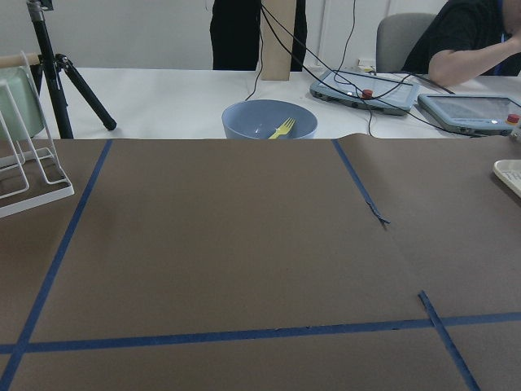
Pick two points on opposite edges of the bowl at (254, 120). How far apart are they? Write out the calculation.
Physical size ≈ 19.4 cm
Edges: (222, 119), (316, 119)
Size in pixels = 316 - 222 = 94 px
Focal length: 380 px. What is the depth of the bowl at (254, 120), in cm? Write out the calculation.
Distance from the camera = focal length · physical size / size in pixels = 380 · 19.4 / 94 = 78.4 cm
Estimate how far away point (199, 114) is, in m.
0.991
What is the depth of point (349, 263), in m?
0.447
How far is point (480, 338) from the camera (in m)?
0.375
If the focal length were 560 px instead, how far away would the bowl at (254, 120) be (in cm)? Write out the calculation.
Distance from the camera = focal length · physical size / size in pixels = 560 · 19.4 / 94 = 115.6 cm
